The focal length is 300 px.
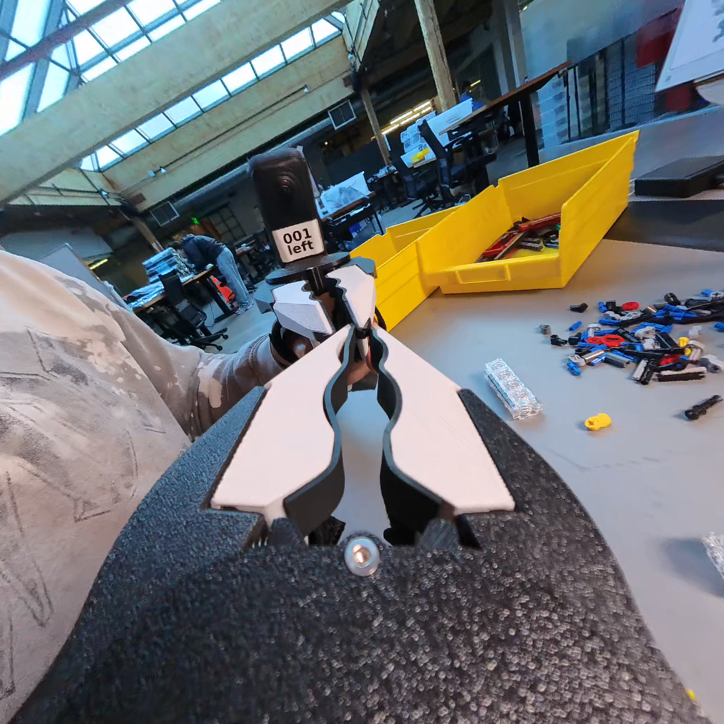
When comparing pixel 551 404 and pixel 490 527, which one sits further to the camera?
pixel 551 404

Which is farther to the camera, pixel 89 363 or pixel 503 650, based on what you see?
pixel 89 363

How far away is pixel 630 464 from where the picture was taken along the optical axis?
0.630ft

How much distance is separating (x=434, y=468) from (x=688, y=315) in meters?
0.33

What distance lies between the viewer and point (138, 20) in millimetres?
4220

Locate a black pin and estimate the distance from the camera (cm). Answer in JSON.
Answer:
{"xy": [703, 407], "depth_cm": 19.5}

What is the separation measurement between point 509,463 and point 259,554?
0.188 ft

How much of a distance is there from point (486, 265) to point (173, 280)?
142.48 inches

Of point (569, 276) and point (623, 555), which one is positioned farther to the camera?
point (569, 276)

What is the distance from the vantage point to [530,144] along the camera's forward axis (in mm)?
2766

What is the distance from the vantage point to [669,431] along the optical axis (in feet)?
0.65

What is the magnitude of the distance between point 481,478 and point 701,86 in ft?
1.18

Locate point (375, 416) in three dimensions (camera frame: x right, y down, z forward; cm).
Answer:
(1.5, 6.1, 34.3)

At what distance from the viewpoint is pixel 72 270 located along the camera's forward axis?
244.5 cm

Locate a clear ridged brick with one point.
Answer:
(513, 390)

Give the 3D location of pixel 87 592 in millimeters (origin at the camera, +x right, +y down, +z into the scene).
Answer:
(-162, 137, 180)

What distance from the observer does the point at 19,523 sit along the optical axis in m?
0.17

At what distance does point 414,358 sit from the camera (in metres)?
0.11

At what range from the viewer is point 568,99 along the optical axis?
4424 mm
